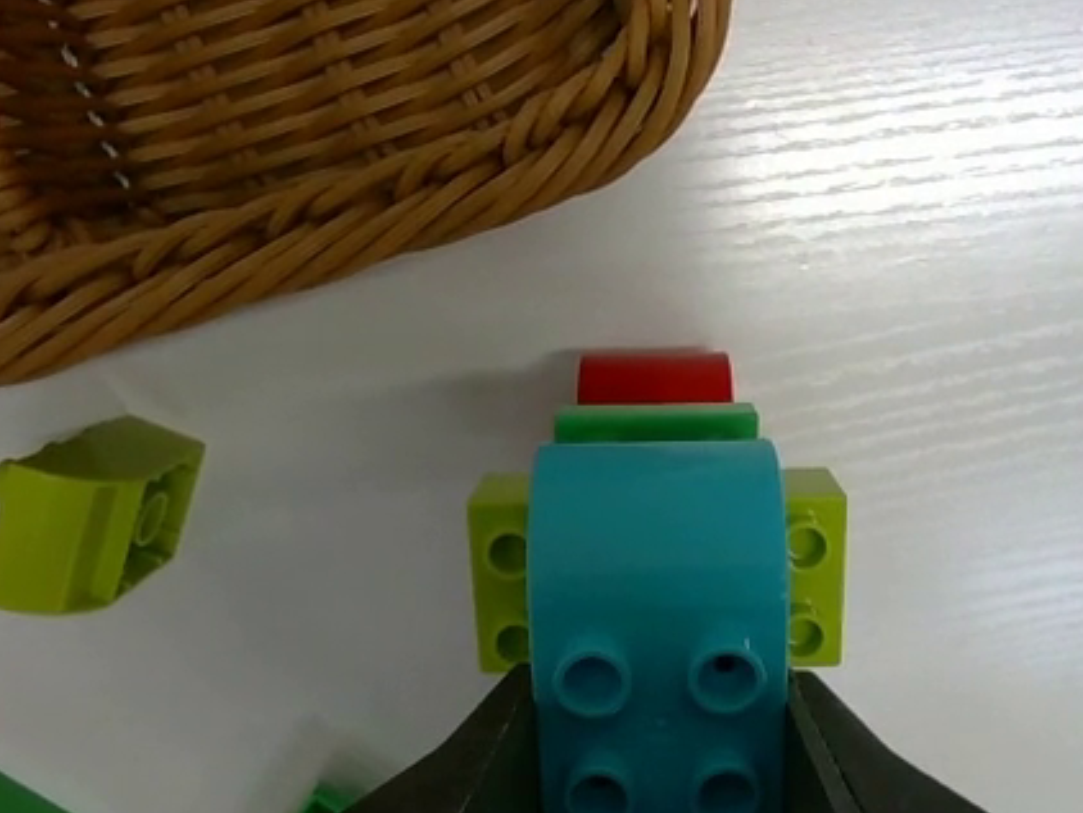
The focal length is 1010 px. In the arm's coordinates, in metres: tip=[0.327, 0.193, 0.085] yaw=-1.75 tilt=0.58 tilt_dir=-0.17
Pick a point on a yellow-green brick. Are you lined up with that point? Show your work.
Yellow-green brick: pixel (812, 496)
Spot straight below the gripper: (661, 687)
Offset right in the picture ≈ 0.024 m
Offset up in the picture ≈ 0.026 m
Picture right, in the arm's axes = (cos(yaw), sin(yaw)) = (cos(-1.75), sin(-1.75)) = (-0.178, -0.984)
Picture up, in the arm's axes = (-sin(yaw), cos(yaw)) = (0.984, -0.178)
Move = offset right · picture right + offset up · picture up = 0.024 · (-0.178, -0.984) + 0.026 · (0.984, -0.178) = (0.021, -0.028) m
New position = tip + move = (0.327, 0.193) + (0.021, -0.028) = (0.348, 0.165) m
Distance to move = √(0.021² + (-0.028)²) = 0.035 m
Lined up (within 0.02 m)? 0.035 ≥ 0.02, so no
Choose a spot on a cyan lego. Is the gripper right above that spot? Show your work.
Cyan lego: pixel (658, 539)
Spot straight below the gripper: (661, 687)
Offset right in the picture ≈ 0.000 m
Offset up in the picture ≈ 0.027 m
Picture right, in the arm's axes = (cos(yaw), sin(yaw)) = (cos(-1.75), sin(-1.75)) = (-0.178, -0.984)
Picture up, in the arm's axes = (-sin(yaw), cos(yaw)) = (0.984, -0.178)
Move = offset right · picture right + offset up · picture up = 0.000 · (-0.178, -0.984) + 0.027 · (0.984, -0.178) = (0.027, -0.005) m
New position = tip + move = (0.327, 0.193) + (0.027, -0.005) = (0.354, 0.188) m
Distance to move = √(0.027² + (-0.005)²) = 0.027 m
Lined up (within 0.02 m)? 0.027 ≥ 0.02, so no
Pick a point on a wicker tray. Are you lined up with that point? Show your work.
Wicker tray: pixel (129, 124)
Spot straight below the gripper: (661, 687)
Offset right in the picture ≈ -0.112 m
Offset up in the picture ≈ 0.089 m
Picture right, in the arm's axes = (cos(yaw), sin(yaw)) = (cos(-1.75), sin(-1.75)) = (-0.178, -0.984)
Picture up, in the arm's axes = (-sin(yaw), cos(yaw)) = (0.984, -0.178)
Move = offset right · picture right + offset up · picture up = -0.112 · (-0.178, -0.984) + 0.089 · (0.984, -0.178) = (0.108, 0.094) m
New position = tip + move = (0.327, 0.193) + (0.108, 0.094) = (0.435, 0.287) m
Distance to move = √(0.108² + 0.094²) = 0.143 m
Lined up (within 0.02 m)? 0.143 ≥ 0.02, so no
